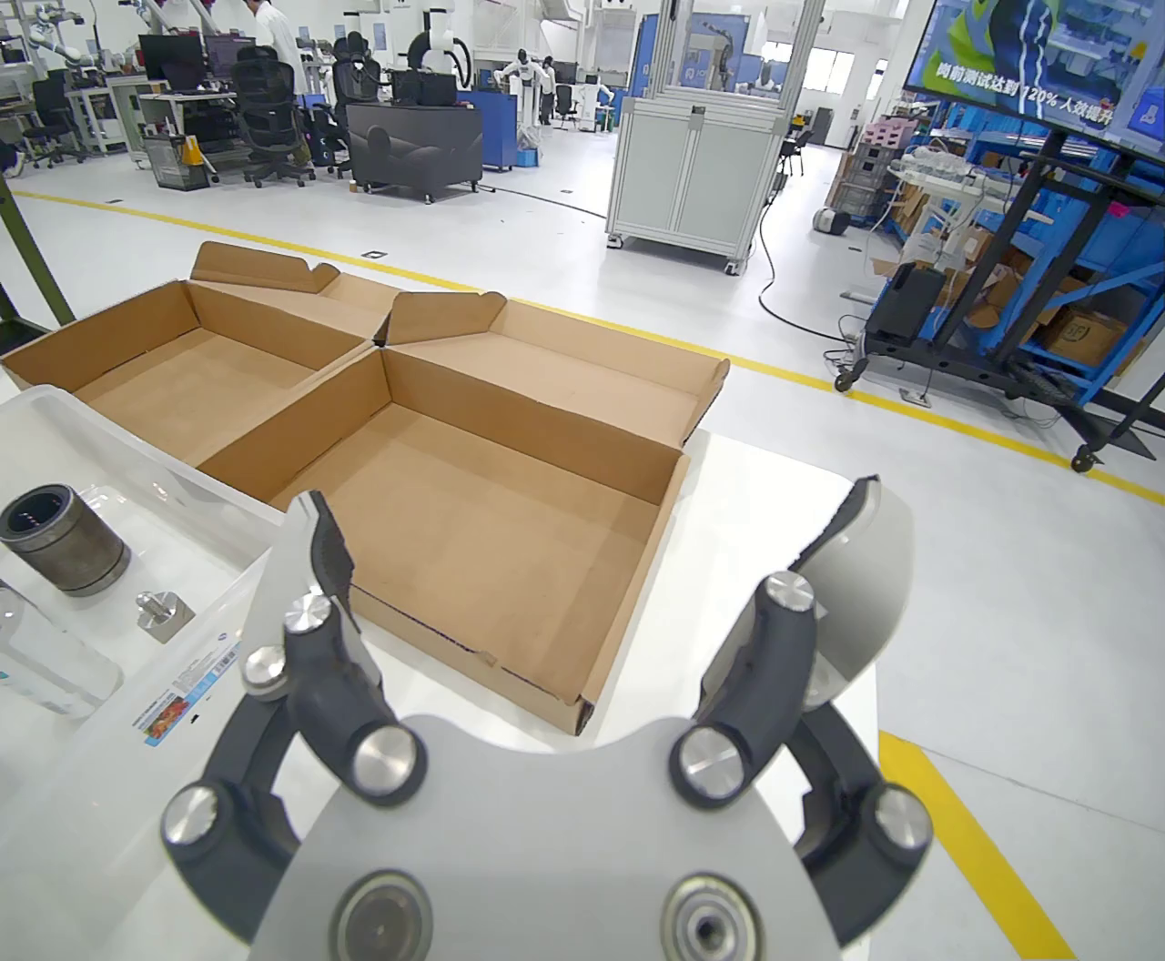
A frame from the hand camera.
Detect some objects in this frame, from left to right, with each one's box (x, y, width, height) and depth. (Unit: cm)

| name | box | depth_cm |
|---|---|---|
| open cardboard box | [2, 242, 396, 224] | 50.1 |
| small silver metal part | [137, 592, 58, 51] | 25.9 |
| black computer monitor | [139, 35, 68, 54] | 330.6 |
| small silver metal part | [162, 785, 56, 60] | 6.0 |
| open cardboard box | [203, 293, 525, 440] | 41.4 |
| black computer monitor | [205, 35, 50, 45] | 337.2 |
| black office chair | [231, 47, 85, 140] | 372.4 |
| small silver metal part | [352, 725, 66, 71] | 5.5 |
| black office chair | [554, 84, 23, 44] | 655.0 |
| small silver metal part | [679, 726, 66, 75] | 5.5 |
| small silver metal part | [765, 571, 50, 41] | 8.1 |
| small silver metal part | [874, 784, 59, 67] | 6.1 |

